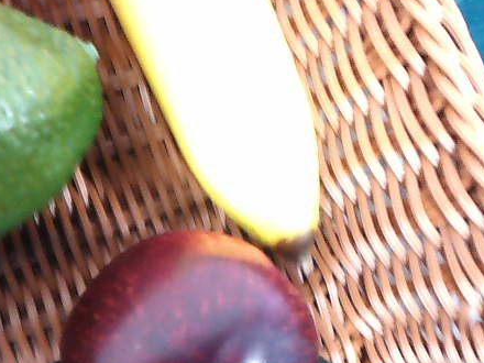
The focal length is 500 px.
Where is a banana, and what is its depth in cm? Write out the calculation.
Position in the image: (209, 45)
Edge pixels: (173, 133), (297, 75)
Size in the image = √((297 - 173)² + (133 - 75)²) = 137 px
Real size ≈ 3.6 cm
Depth = focal length · real size / size in the image = 500 · 3.6 / 137 = 13.1 cm
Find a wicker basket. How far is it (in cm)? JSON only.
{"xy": [417, 276], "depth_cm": 14.1}
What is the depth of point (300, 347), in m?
0.098
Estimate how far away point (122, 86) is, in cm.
16.2
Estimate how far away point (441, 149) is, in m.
0.125
